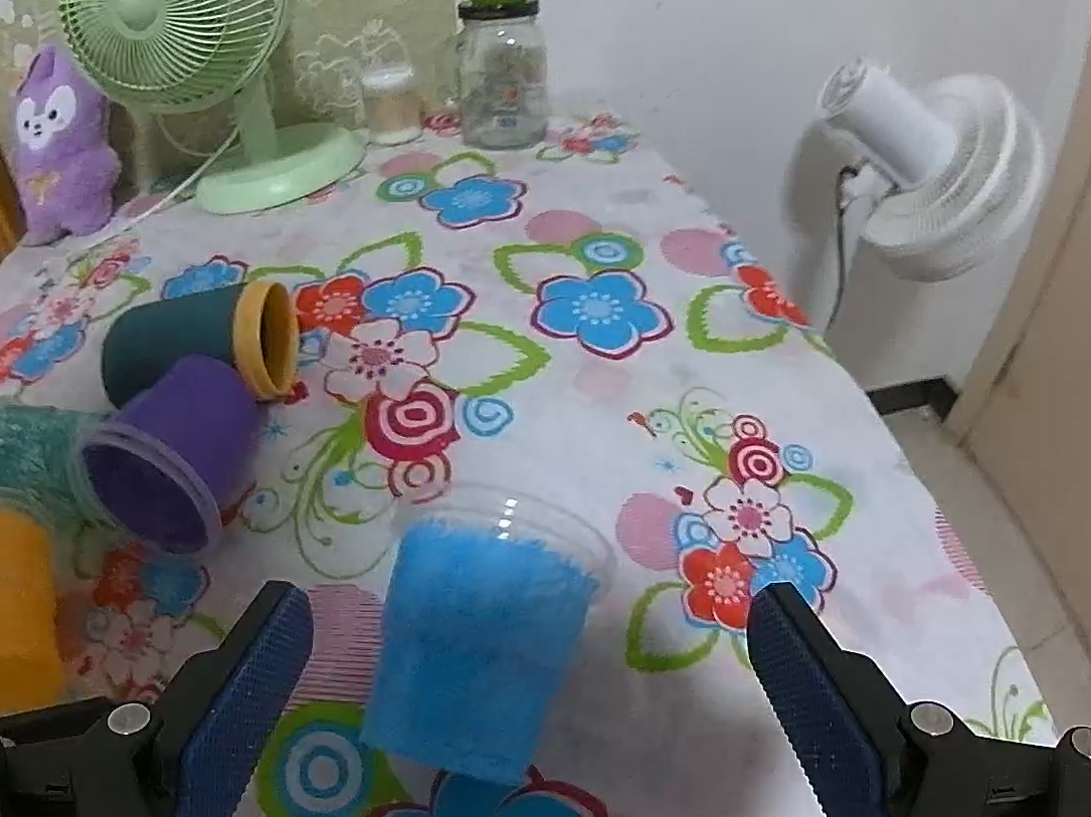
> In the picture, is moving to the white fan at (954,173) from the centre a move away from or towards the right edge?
towards
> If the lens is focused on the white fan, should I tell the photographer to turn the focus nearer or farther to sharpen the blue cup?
nearer
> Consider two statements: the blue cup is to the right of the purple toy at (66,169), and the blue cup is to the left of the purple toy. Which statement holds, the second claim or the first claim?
the first claim
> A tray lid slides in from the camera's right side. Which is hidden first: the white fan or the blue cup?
the white fan
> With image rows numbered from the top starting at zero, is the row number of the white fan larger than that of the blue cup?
no
